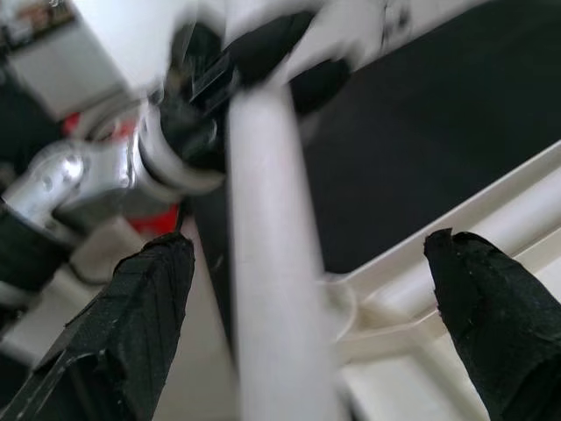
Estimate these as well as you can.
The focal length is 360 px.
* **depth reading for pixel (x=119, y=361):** 6cm.
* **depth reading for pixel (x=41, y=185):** 22cm.
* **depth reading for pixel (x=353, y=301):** 25cm.
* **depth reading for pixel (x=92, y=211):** 23cm.
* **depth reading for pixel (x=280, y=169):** 15cm.
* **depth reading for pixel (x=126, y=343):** 6cm.
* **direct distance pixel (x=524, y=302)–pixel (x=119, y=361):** 7cm.
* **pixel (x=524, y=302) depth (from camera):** 7cm.
